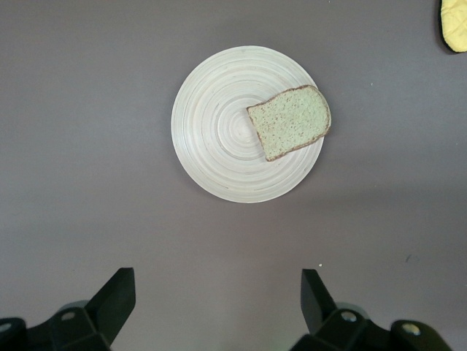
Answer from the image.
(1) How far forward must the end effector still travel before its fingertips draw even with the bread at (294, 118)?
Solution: Roughly 38.6 centimeters ahead of the tips.
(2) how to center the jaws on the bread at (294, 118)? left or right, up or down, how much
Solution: The move is 12.1 centimeters to the right and 14.2 centimeters up.
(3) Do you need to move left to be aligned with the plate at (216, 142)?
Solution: Yes
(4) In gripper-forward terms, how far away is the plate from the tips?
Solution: 43.6 centimeters forward.
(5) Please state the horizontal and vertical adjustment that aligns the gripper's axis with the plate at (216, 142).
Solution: In the gripper's frame, pointing the fingers straight at the plate at (216, 142) calls for a shift of 3.1 centimeters to the left and 10.0 centimeters up.
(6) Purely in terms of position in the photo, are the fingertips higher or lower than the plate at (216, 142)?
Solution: The fingertips are lower in the photo.
